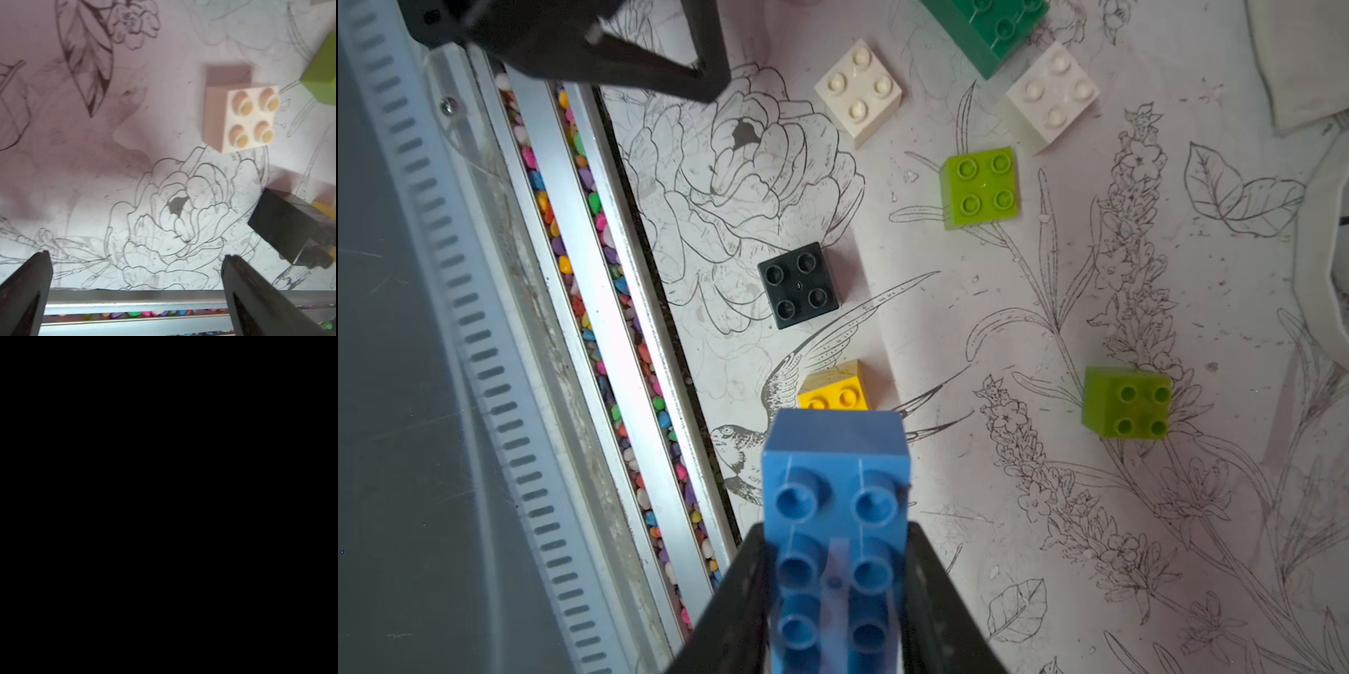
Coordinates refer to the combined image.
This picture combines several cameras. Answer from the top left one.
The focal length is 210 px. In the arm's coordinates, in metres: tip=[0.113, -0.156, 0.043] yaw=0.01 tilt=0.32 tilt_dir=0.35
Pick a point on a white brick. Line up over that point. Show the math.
White brick: pixel (242, 117)
Spot straight below the gripper: (121, 213)
Offset right in the image ≈ 0.061 m
Offset up in the image ≈ 0.058 m
Image right, in the arm's axes = (cos(yaw), sin(yaw)) = (cos(0.01), sin(0.01)) = (1.000, 0.010)
Image up, in the arm's axes = (-sin(yaw), cos(yaw)) = (-0.010, 1.000)
Move = offset right × image right + offset up × image up = 0.061 × (1.000, 0.010) + 0.058 × (-0.010, 1.000) = (0.060, 0.059) m
Target = tip + move = (0.113, -0.156) + (0.060, 0.059) = (0.173, -0.097) m
Length of the move = √(0.060² + 0.059²) = 0.084 m
Lined up before moving (within 0.02 m)? 0.084 ≥ 0.02, so no
